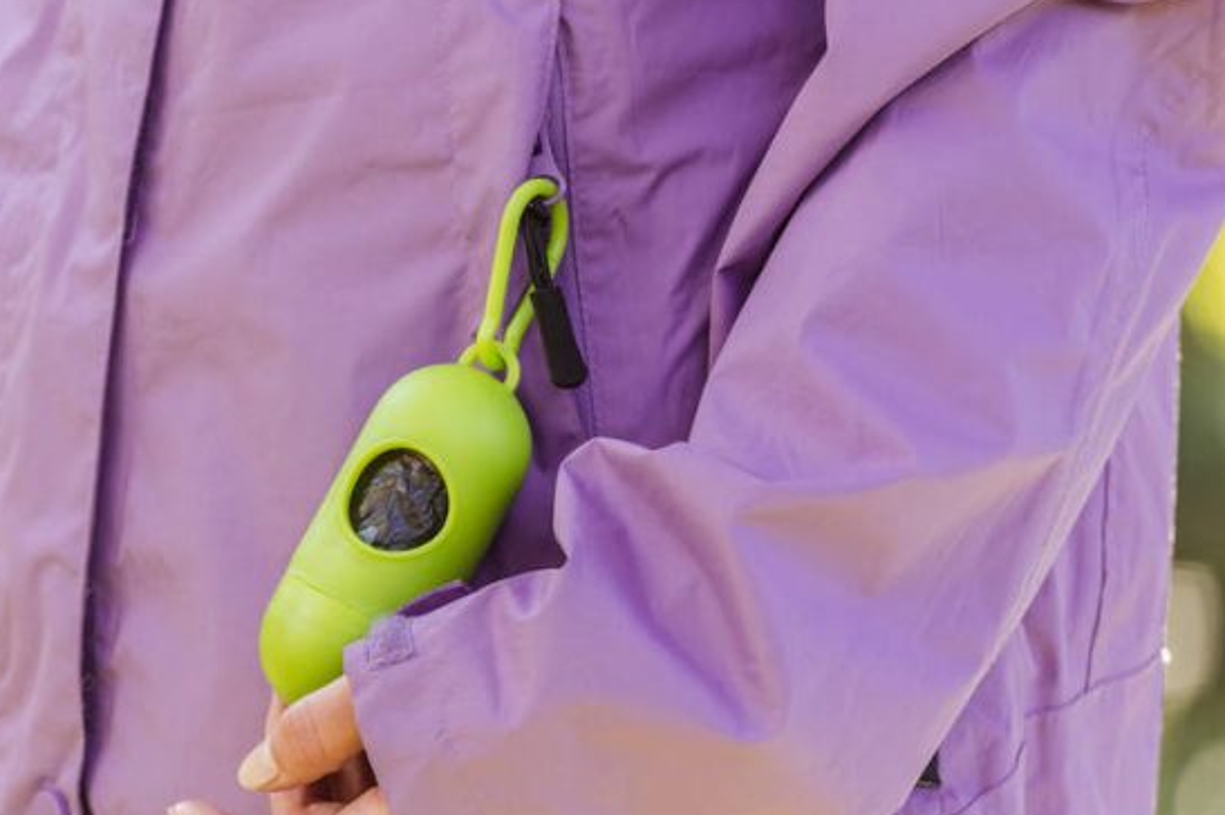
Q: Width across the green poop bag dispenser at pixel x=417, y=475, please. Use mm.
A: 39
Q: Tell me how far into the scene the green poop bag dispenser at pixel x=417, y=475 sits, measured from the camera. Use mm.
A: 948
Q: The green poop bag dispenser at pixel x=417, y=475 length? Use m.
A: 0.14
